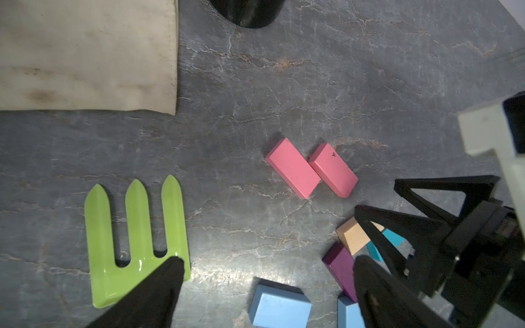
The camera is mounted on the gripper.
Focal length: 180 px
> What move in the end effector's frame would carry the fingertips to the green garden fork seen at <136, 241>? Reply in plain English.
Move 10.6 cm left, 3.6 cm down and 4.5 cm forward.
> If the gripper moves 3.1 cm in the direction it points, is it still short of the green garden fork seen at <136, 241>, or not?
yes
